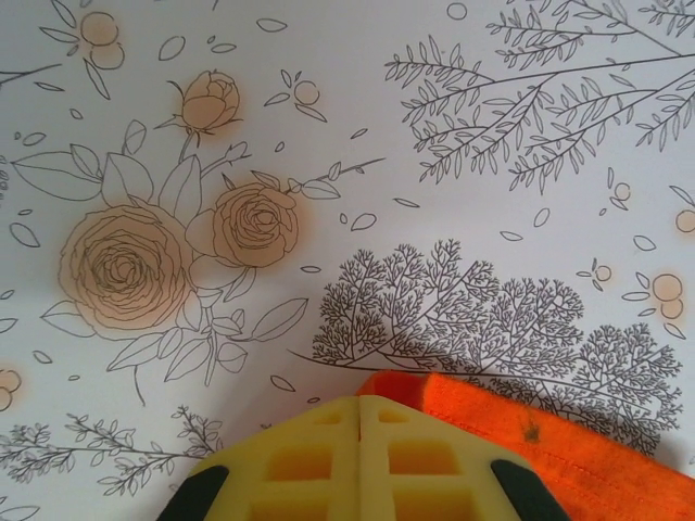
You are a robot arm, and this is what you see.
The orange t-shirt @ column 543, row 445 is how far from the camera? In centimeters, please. 13.7 centimeters
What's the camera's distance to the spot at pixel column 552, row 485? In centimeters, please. 13.8 centimeters
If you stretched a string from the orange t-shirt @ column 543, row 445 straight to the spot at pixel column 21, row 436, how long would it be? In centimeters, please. 16.3 centimeters
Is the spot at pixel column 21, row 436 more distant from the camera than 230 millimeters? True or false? false
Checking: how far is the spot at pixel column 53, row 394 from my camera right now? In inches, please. 5.0 inches
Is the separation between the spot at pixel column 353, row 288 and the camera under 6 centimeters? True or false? false
